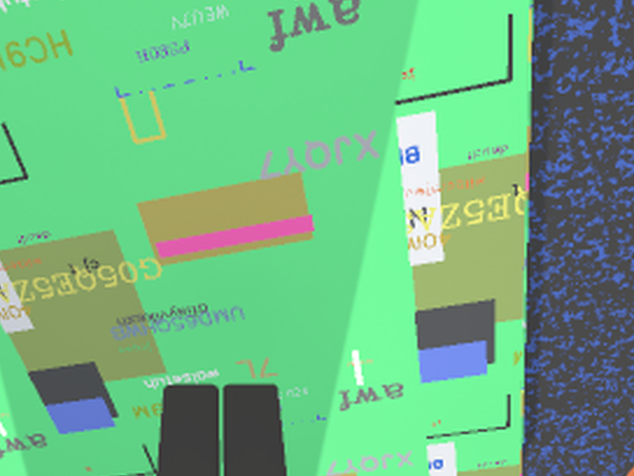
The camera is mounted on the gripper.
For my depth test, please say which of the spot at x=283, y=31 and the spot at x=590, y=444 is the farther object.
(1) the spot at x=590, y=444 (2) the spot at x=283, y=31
(1) the spot at x=590, y=444
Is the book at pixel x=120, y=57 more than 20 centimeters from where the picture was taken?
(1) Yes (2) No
(2) No
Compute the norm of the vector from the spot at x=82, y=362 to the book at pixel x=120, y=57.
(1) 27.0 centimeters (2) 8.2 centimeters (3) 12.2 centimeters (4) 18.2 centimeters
(2) 8.2 centimeters
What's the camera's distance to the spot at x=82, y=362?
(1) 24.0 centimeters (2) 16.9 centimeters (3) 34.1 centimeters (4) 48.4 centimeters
(2) 16.9 centimeters
